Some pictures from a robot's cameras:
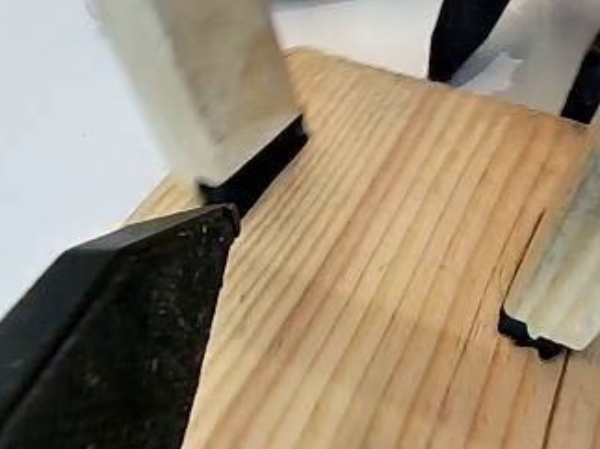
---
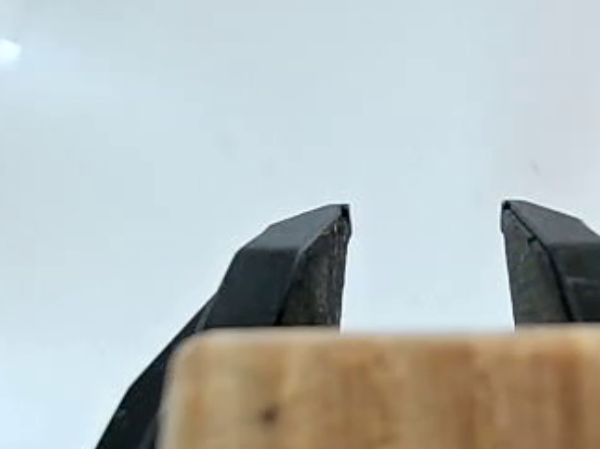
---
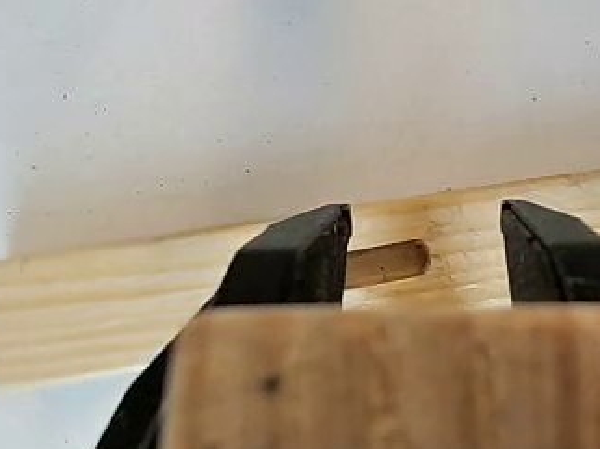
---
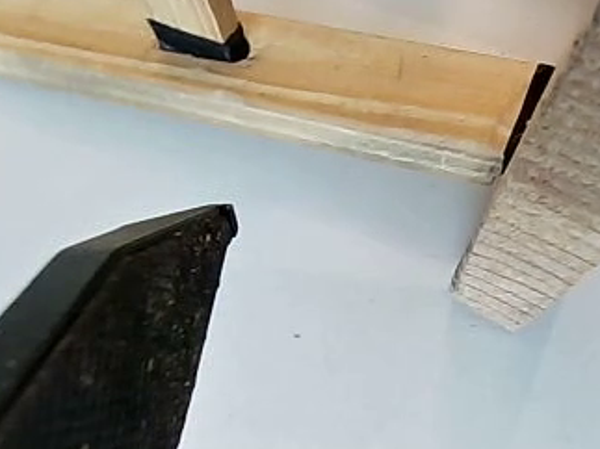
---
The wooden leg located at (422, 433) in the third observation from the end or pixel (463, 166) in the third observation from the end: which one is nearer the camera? The wooden leg located at (422, 433) in the third observation from the end.
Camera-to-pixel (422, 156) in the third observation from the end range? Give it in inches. 8.1 inches.
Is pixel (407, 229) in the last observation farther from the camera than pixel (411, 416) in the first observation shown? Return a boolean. True
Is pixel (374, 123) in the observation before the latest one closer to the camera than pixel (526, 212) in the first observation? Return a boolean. False
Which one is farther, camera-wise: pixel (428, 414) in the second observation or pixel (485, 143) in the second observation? Pixel (485, 143) in the second observation.
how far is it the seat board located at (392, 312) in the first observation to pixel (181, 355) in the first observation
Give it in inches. 2.5 inches.
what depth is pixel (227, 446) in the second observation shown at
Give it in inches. 2.3 inches.
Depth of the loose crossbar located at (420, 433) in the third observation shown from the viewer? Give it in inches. 2.0 inches.
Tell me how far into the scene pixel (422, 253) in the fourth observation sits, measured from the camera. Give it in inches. 6.5 inches.
